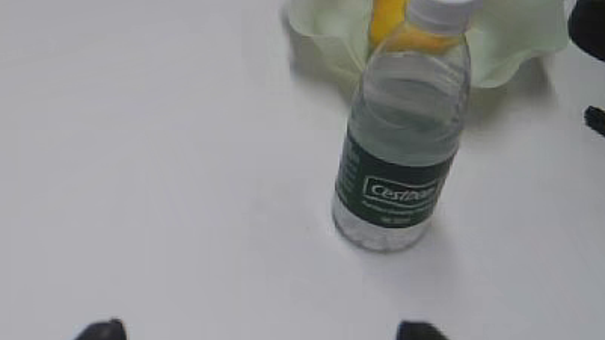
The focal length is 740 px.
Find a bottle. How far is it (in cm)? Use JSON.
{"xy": [408, 115], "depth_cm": 36.7}
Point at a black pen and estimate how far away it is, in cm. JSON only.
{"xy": [598, 120], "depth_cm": 52.7}
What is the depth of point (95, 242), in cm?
43.1
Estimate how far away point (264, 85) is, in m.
0.539
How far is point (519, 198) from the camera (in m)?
0.479
